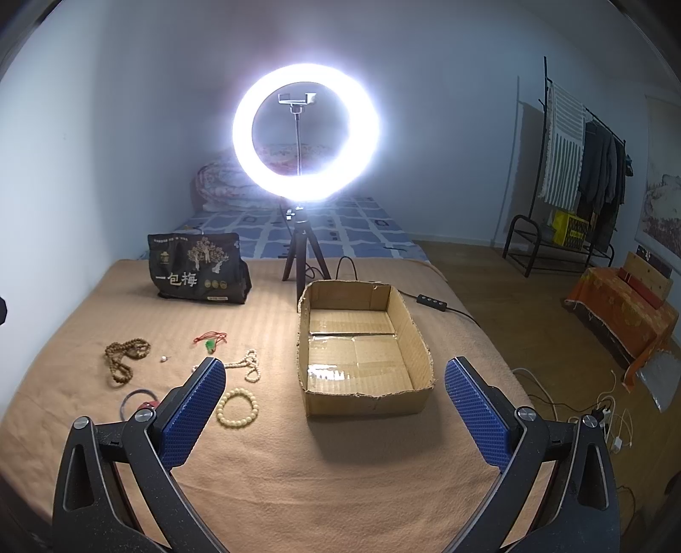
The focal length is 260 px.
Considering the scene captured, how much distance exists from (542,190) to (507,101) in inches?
30.59

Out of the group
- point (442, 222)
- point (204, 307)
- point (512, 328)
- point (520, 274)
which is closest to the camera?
point (204, 307)

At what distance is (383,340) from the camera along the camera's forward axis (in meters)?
0.44

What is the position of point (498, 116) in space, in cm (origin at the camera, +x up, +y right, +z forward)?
(127.3, 125.2, 141.1)

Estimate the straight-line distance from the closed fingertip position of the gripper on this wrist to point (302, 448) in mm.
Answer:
217

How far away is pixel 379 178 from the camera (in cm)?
167.9

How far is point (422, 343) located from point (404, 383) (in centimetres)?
6.5

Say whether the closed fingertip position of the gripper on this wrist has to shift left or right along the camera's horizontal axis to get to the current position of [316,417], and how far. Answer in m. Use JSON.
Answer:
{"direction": "left", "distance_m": 0.025}

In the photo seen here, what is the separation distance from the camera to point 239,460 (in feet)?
0.79

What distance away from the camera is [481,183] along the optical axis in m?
1.70

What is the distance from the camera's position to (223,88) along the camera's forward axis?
3.996ft

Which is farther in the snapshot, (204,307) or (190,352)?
(204,307)

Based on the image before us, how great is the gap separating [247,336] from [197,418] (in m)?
0.38

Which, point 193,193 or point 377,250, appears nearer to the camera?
point 377,250

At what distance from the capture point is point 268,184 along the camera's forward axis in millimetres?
459

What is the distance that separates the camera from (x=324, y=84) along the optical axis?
0.35m

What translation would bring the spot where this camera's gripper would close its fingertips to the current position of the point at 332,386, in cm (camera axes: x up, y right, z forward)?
(-10.9, -0.5, 22.0)

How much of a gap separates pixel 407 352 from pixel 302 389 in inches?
7.60

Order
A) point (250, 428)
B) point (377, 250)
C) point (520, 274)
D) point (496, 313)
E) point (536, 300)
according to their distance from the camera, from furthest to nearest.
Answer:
point (520, 274) → point (536, 300) → point (496, 313) → point (377, 250) → point (250, 428)

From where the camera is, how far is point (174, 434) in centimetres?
6.1

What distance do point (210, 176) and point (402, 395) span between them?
4.025 ft

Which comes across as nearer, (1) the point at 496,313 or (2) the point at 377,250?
(2) the point at 377,250

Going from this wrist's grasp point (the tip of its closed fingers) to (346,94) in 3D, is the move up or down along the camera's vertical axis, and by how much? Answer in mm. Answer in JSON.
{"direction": "up", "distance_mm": 353}

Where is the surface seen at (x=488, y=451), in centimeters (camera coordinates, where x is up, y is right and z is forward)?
(-5.7, 5.1, 6.3)

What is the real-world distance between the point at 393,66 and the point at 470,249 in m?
1.47

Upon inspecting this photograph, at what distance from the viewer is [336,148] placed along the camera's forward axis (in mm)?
420

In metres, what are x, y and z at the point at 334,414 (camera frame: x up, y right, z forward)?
(-0.163, 0.000, 0.297)
